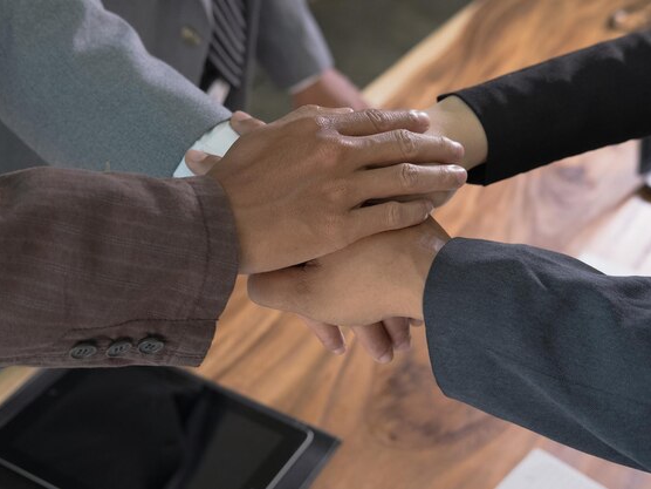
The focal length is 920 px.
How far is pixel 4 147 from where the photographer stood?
124 centimetres

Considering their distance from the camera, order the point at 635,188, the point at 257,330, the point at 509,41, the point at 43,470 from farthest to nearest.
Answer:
the point at 509,41
the point at 635,188
the point at 257,330
the point at 43,470

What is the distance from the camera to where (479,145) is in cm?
104

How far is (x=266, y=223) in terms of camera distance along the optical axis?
0.84m

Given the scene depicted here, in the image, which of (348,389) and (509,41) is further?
(509,41)

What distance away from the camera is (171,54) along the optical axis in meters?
1.32

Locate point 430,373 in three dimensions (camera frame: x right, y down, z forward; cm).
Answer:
(11, 14, 96)

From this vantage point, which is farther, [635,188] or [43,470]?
[635,188]

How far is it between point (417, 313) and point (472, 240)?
0.33 feet

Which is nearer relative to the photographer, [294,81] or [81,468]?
[81,468]

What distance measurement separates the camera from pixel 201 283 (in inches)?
30.6

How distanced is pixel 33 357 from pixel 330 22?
8.69 feet

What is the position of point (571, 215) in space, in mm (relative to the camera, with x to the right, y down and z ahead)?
(316, -38, 1173)

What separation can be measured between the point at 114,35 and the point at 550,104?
0.51 m

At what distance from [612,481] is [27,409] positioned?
564 mm

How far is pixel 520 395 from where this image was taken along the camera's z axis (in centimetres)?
75

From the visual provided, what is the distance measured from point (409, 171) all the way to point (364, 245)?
3.4 inches

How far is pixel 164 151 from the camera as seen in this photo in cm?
104

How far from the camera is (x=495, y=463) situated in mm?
859

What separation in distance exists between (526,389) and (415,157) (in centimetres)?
28

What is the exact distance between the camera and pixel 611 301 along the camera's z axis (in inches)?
28.5

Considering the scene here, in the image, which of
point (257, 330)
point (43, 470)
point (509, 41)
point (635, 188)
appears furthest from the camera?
point (509, 41)

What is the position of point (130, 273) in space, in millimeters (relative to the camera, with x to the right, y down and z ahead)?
(-160, 24, 754)
